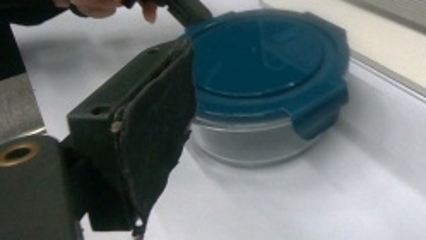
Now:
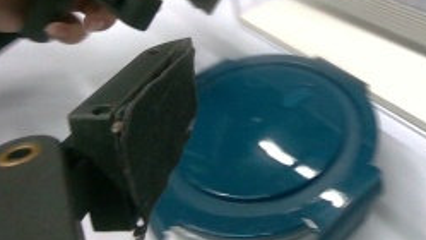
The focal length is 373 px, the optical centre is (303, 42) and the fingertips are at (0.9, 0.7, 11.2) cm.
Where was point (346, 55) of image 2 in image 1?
[358, 35]
